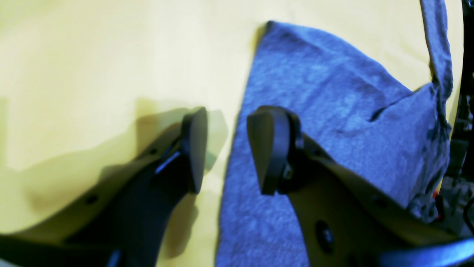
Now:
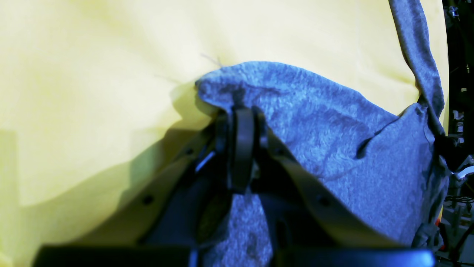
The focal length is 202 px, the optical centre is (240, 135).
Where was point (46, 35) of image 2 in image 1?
[187, 18]
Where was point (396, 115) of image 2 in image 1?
[411, 90]
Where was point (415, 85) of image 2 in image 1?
[429, 64]
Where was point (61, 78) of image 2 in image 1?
[194, 48]
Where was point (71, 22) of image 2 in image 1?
[200, 9]
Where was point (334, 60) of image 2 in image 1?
[362, 40]
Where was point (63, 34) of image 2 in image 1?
[195, 18]
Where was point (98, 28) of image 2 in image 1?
[213, 14]
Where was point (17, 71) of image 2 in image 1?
[173, 43]
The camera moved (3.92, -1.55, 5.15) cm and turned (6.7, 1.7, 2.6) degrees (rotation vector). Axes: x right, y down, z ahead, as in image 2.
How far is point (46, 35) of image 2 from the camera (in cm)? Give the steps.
In image 1: (187, 18)
Lens distortion: small
With the camera's turn undone = (187, 18) rotated by (-6.7, -1.7, -2.6) degrees = (179, 49)
Parallax in x = 179 - 46 = 133 px
Pixels from centre = 179 - 240 = -61 px
Depth = (focal length * move right - pixels from centre * move ahead) / parallax = (202 * 3.92 - (-61) * 5.15) / 133 = (791.84 - (-314.15)) / 133 = 1105.99 / 133 = 8.3 cm
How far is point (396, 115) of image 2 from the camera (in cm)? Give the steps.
In image 1: (411, 90)
Lens distortion: small
With the camera's turn undone = (411, 90) rotated by (-6.7, -1.7, -2.6) degrees = (396, 108)
Parallax in y = 108 - 115 = -7 px, too small to triangulate
Depth: about 28.4 cm
